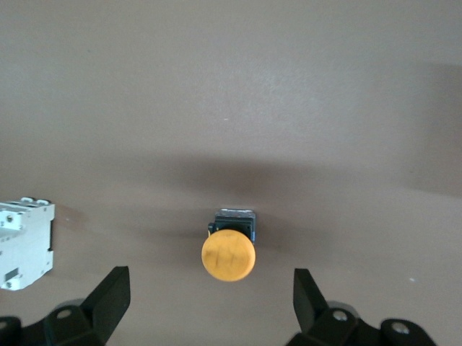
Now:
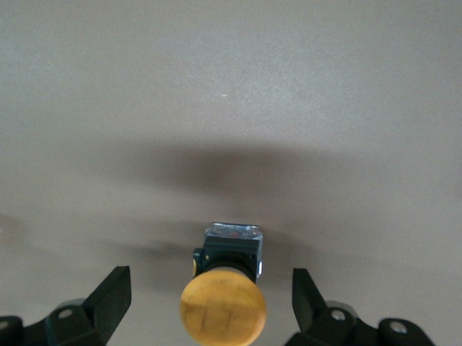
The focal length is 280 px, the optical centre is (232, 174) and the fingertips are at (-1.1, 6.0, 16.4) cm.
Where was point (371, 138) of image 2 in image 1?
[331, 146]
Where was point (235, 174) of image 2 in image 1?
[235, 174]
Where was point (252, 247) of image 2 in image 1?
[247, 221]
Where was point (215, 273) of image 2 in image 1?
[223, 231]
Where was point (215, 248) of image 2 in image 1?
[222, 222]
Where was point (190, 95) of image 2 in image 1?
[202, 119]
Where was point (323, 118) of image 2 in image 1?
[295, 133]
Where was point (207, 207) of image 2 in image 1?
[215, 199]
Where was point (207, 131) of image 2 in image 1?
[215, 144]
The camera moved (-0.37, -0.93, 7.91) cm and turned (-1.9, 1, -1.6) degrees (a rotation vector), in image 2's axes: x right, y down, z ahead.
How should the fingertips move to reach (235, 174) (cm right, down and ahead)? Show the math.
In image 1: (235, 174)
Lens distortion: small
Corrected for the turn = (235, 174) rotated by (1.9, -1, 1.6) degrees = (230, 165)
Shift in y = 165 − 174 = -9 px, too small to triangulate
Depth ≈ 18.9 cm
Right of the camera = (x − centre x) × depth ÷ focal length = (235 − 232) × 18.9 ÷ 280 = 0.2 cm
Down from the camera = (y − centre y) × depth ÷ focal length = (174 − 174) × 18.9 ÷ 280 = 0.0 cm
From the fingertips = (right, down, depth) − fingertips = (0.2, 0.0, 18.9) − (-1.1, 6.0, 16.4) = (1.3, -6.0, 2.5) cm
Between the fingers? no
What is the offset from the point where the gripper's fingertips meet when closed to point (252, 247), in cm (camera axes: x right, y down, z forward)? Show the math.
In image 1: (247, 221)
Lens distortion: small
Corrected for the turn = (247, 221) rotated by (1.9, -1, 1.6) degrees = (241, 212)
Shift in y = 212 − 247 = -35 px
Pixels from centre = 212 − 174 = 38 px
Depth = (focal length × move down − pixels from centre × move ahead) ÷ shift = (280 × (-0.93) − 38 × 7.91) ÷ (-35) = (-260.4 − 300.58) ÷ (-35) = -560.98 ÷ (-35) = 16.0 cm
Right of the camera = (x − centre x) × depth ÷ focal length = (252 − 232) × 16.0 ÷ 280 = 1.1 cm
Down from the camera = (y − centre y) × depth ÷ focal length = (247 − 174) × 16.0 ÷ 280 = 4.2 cm
From the fingertips = (right, down, depth) − fingertips = (1.1, 4.2, 16.0) − (-1.1, 6.0, 16.4) = (2.2, -1.8, -0.4) cm
Between the fingers? maybe
